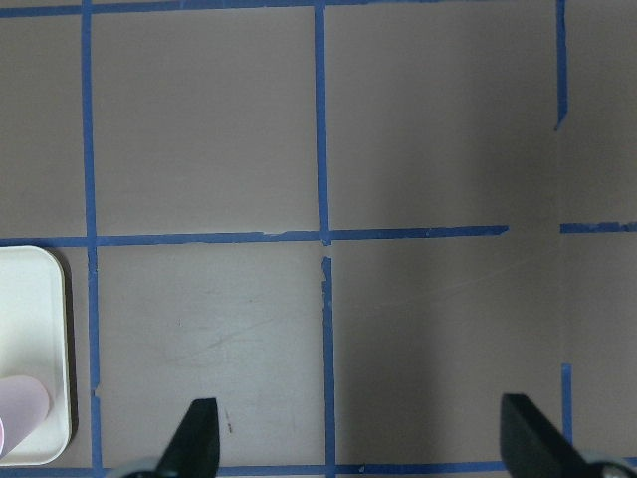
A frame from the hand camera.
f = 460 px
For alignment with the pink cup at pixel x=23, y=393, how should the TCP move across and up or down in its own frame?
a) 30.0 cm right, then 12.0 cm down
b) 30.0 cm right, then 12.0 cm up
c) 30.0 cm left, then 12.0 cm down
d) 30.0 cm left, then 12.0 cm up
c)

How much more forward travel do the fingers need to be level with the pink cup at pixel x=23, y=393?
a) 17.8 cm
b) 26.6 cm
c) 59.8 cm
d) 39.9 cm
b)

